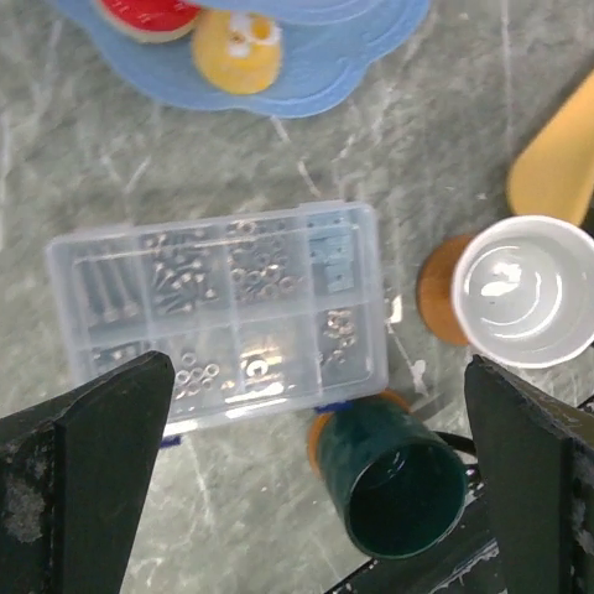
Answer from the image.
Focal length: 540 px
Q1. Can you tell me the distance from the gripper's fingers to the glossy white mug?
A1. around 9.4 inches

